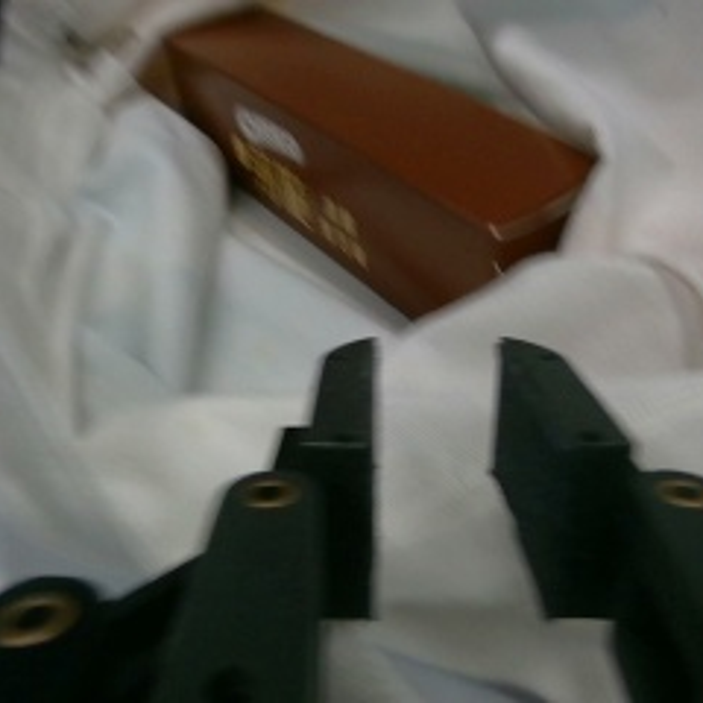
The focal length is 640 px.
Question: What's the minimum gripper opening that fits around the box, in centimeters? Just the number.
Answer: 6.6

